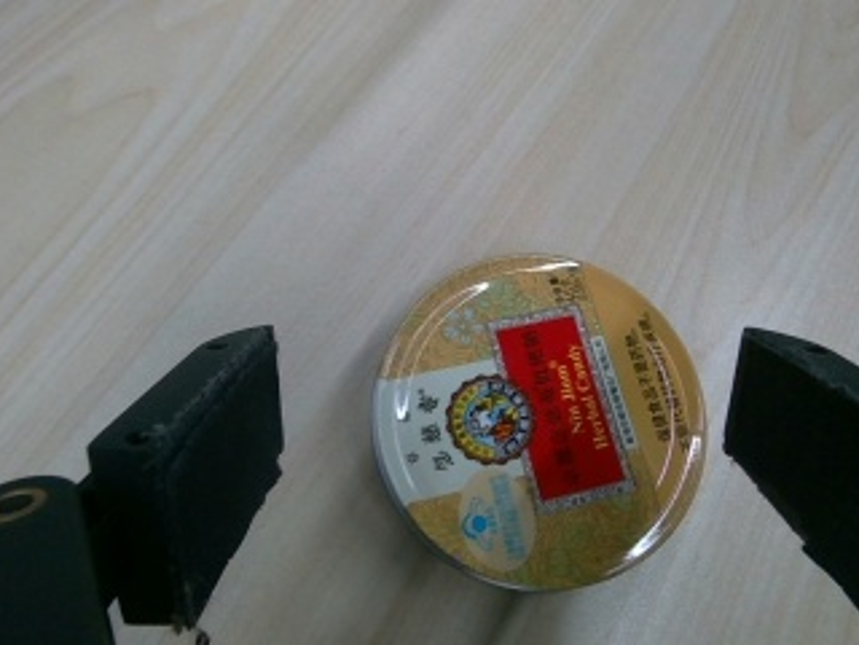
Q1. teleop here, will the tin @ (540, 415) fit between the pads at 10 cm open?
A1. yes

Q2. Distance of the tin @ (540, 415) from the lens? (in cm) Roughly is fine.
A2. about 12 cm

